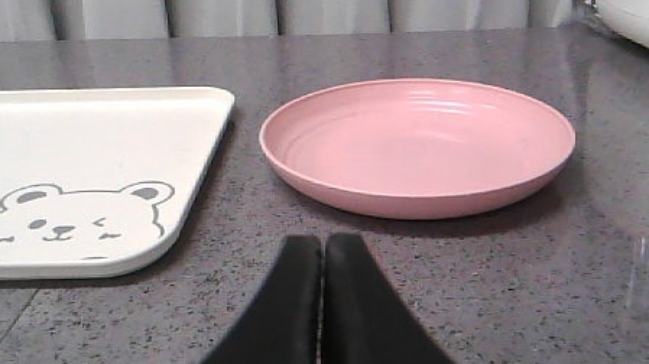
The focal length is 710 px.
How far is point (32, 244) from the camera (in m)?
0.39
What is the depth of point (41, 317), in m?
0.33
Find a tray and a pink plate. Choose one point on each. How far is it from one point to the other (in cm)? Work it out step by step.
Tray: at (9, 161), depth ≈ 49.7 cm
Pink plate: at (419, 145), depth ≈ 49.2 cm
Offset in the image plane ≈ 28.4 cm
Depth offset = 49.7 - 49.2 = 0.5 cm
Distance = √(offset in the image plane² + depth offset²) = √(28.4² + 0.5²) = 28.4 cm
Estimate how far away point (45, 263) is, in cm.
35.9
